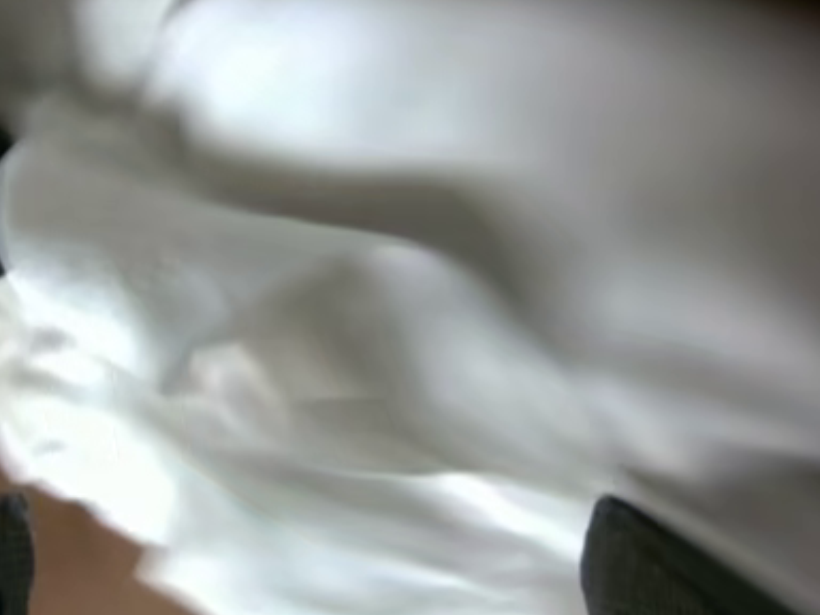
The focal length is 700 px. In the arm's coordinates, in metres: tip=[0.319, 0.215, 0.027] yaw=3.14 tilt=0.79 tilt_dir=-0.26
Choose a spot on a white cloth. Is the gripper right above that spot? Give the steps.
White cloth: at (498, 233)
Going straight down, the gripper lands at: (476, 451)
Offset right in the picture: about 0.002 m
Offset up in the picture: about 0.040 m
Picture right, in the arm's axes = (cos(yaw), sin(yaw)) = (cos(3.14), sin(3.14)) = (-1.000, 0.002)
Picture up, in the arm's axes = (-sin(yaw), cos(yaw)) = (-0.002, -1.000)
Move = offset right * picture right + offset up * picture up = 0.002 * (-1.000, 0.002) + 0.040 * (-0.002, -1.000) = (-0.002, -0.040) m
Goal = tip + move = (0.319, 0.215) + (-0.002, -0.040) = (0.317, 0.175) m
Distance to move = sqrt((-0.002)^2 + (-0.040)^2) = 0.040 m
Lined up (within 0.02 m)? 0.040 >= 0.02, so no
